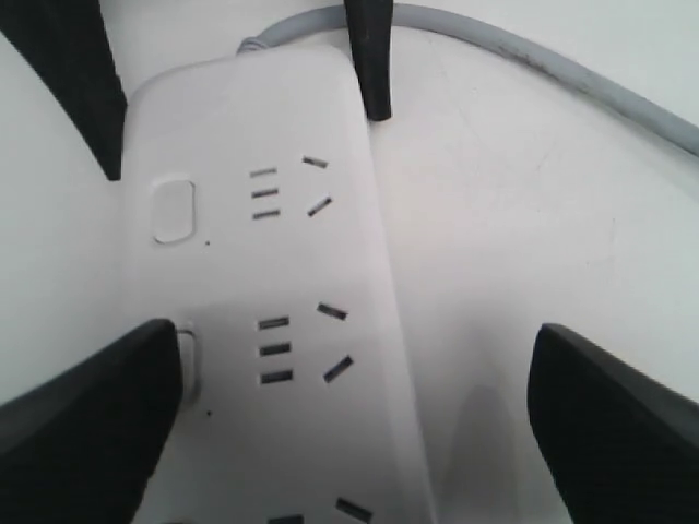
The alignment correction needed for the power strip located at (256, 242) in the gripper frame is 2.3 cm to the left and 2.8 cm up.
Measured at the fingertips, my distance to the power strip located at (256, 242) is 4.1 cm.
